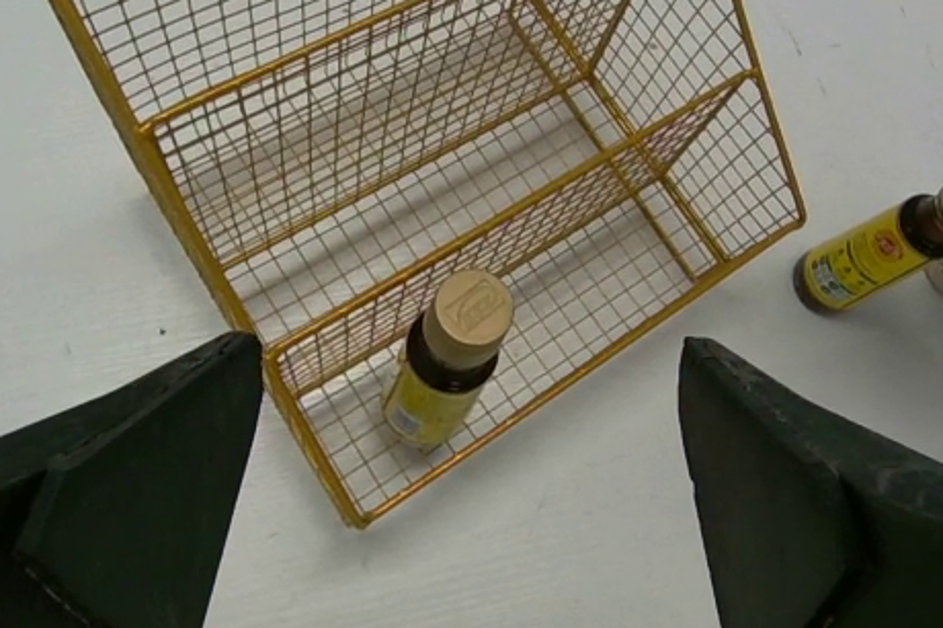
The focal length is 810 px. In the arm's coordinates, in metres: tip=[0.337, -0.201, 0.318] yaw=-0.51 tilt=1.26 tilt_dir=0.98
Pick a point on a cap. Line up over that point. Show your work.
Cap: pixel (466, 323)
Going straight down, the gripper lands at: (355, 491)
Gap right in the picture: about 0.022 m
Gap up in the picture: about 0.039 m
Picture right, in the arm's axes = (cos(yaw), sin(yaw)) = (cos(-0.51), sin(-0.51)) = (0.873, -0.488)
Picture up, in the arm's axes = (-sin(yaw), cos(yaw)) = (0.488, 0.873)
Move = gap right * picture right + gap up * picture up = 0.022 * (0.873, -0.488) + 0.039 * (0.488, 0.873) = (0.038, 0.023) m
New position = tip + move = (0.337, -0.201) + (0.038, 0.023) = (0.375, -0.178) m
Distance to move = sqrt(0.038^2 + 0.023^2) = 0.044 m
Lined up before moving (within 0.02 m)? 0.044 >= 0.02, so no
